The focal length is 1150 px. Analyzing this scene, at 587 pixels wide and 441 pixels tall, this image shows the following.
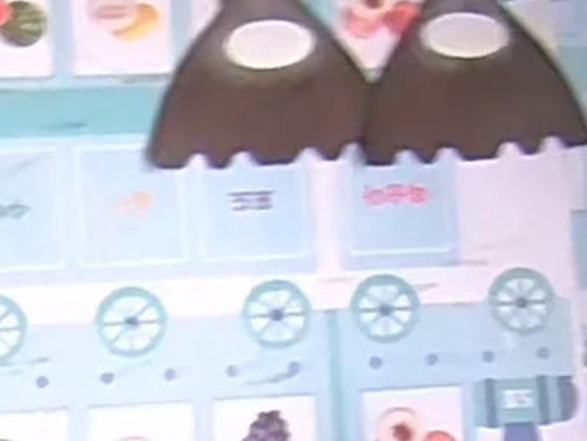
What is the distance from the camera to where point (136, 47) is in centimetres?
66.0

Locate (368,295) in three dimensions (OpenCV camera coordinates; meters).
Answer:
(0.043, 0.043, 0.659)

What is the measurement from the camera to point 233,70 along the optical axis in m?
0.662

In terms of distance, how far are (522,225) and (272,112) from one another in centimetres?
16.0

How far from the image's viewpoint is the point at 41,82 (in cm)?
65.5

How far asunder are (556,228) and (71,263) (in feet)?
0.918

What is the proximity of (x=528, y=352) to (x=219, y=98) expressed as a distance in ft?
0.751

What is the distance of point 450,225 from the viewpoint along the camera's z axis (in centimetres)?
67.4

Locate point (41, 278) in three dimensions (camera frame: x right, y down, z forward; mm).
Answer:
(-140, 32, 638)

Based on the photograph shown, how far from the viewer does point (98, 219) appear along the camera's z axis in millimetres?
646

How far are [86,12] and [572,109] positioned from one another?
28.8 cm

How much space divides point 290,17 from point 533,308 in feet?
0.716

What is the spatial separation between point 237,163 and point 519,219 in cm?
16.8

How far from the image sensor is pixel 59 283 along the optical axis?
63.9 cm

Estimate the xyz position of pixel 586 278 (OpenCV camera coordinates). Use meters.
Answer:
(0.170, 0.034, 0.670)

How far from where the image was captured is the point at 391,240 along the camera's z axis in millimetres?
667

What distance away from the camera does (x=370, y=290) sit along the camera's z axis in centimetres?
65.9

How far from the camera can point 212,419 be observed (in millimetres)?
636
